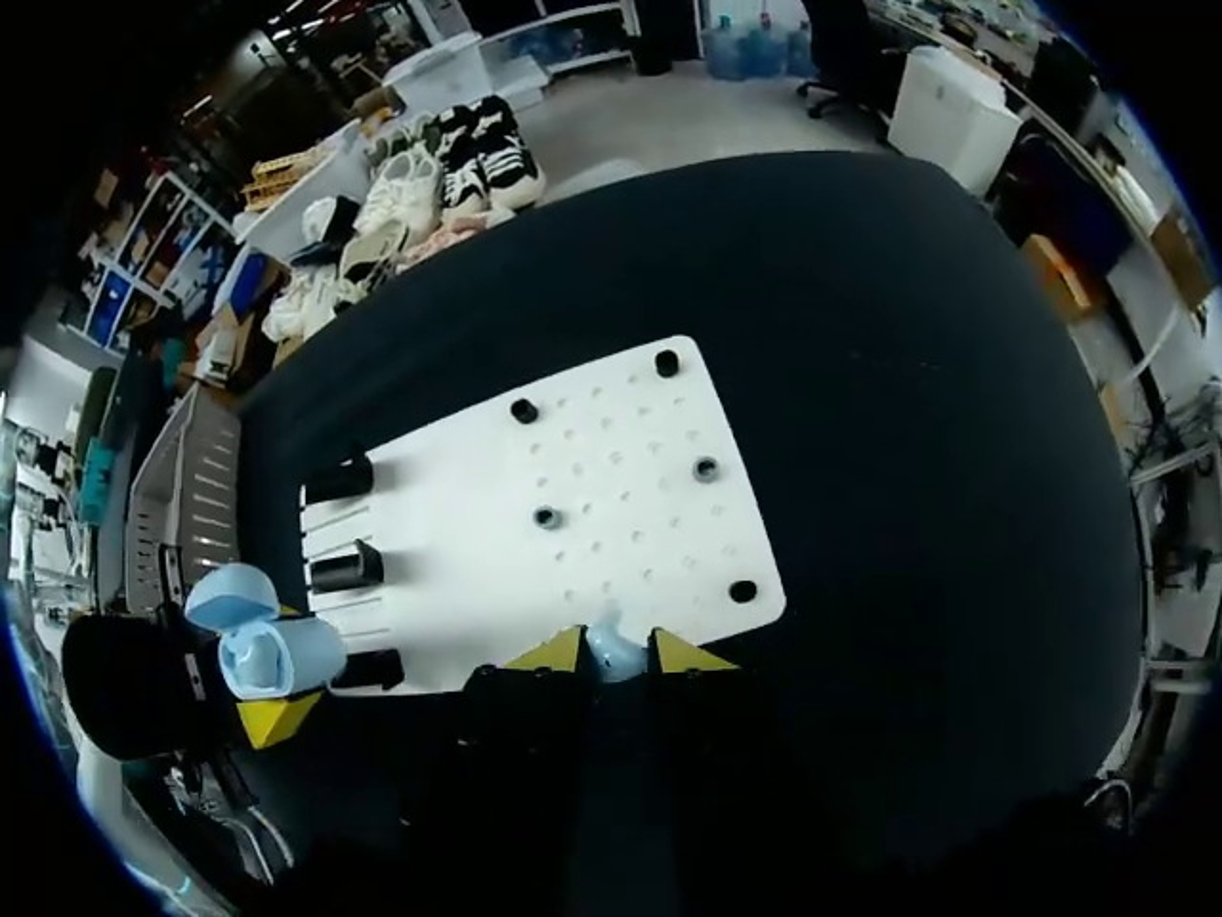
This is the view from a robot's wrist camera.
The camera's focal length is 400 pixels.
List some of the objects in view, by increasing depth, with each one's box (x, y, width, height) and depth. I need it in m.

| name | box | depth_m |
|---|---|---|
| white perforated board | [302, 336, 483, 357] | 0.205 |
| black and white sneaker | [479, 132, 67, 78] | 0.559 |
| black and white sneaker | [441, 157, 48, 63] | 0.573 |
| white sneaker | [353, 145, 88, 100] | 0.581 |

